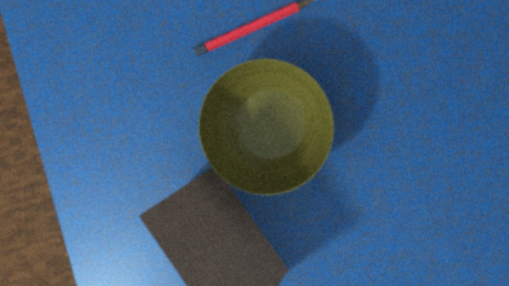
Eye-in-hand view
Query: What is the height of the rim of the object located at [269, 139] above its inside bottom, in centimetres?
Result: 4.7
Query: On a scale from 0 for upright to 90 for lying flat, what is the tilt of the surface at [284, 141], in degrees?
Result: 90
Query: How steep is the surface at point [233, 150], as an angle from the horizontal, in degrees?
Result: 45
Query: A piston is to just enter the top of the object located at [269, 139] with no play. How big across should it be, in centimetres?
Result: 13.2
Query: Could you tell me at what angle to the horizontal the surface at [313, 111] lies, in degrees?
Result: 46
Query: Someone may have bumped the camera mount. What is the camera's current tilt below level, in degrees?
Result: 79
